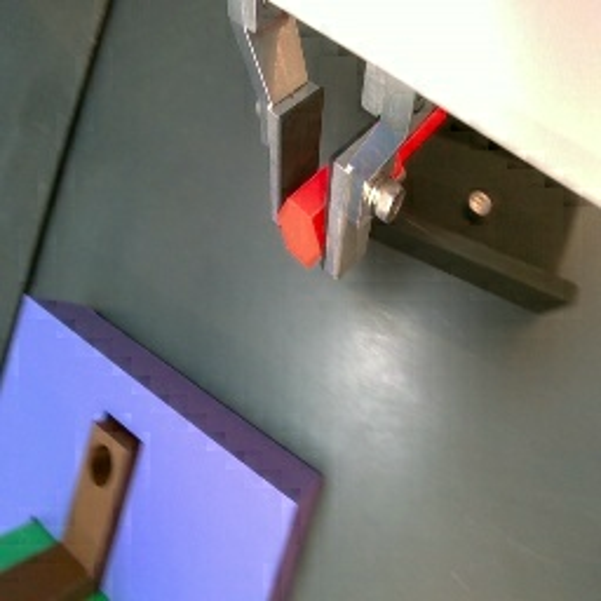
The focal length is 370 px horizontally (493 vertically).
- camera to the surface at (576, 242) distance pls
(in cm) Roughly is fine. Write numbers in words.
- Twenty centimetres
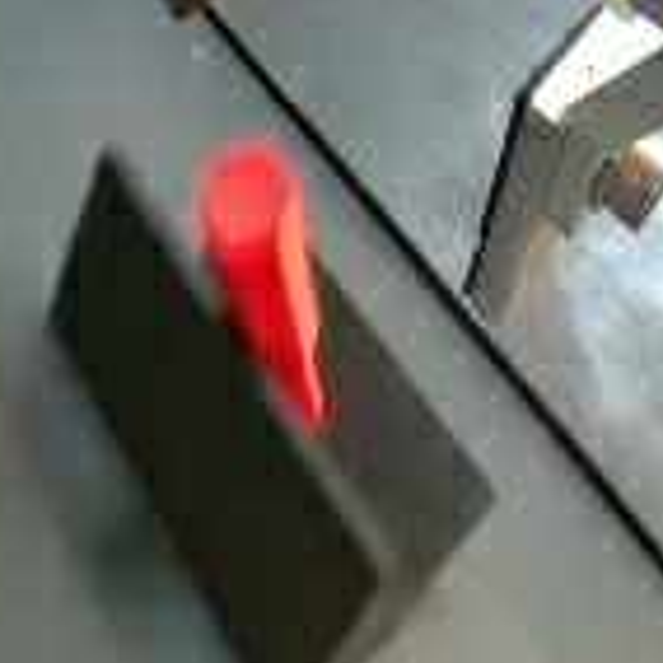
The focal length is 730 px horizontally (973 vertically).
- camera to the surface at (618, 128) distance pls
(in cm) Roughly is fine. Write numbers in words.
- Ten centimetres
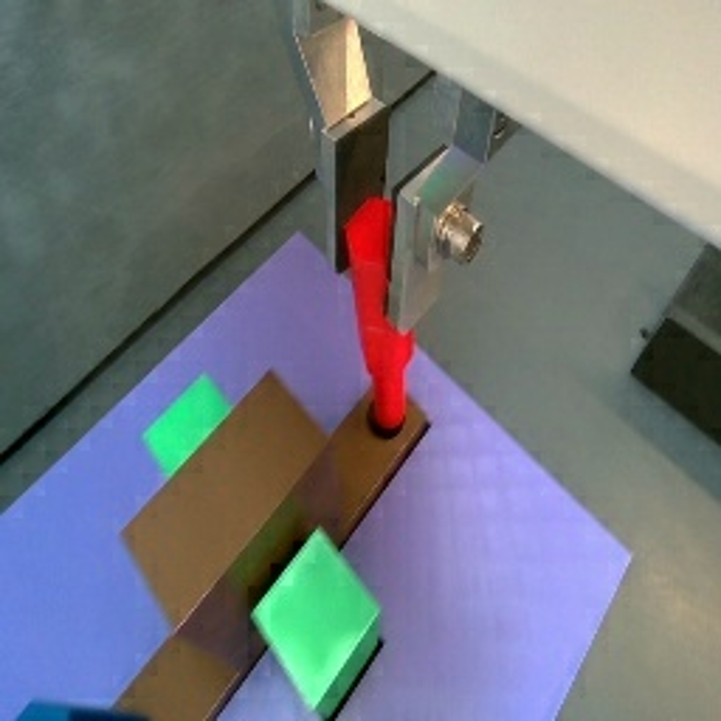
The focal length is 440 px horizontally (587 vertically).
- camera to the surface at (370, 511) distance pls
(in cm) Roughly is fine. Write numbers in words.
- Twenty-one centimetres
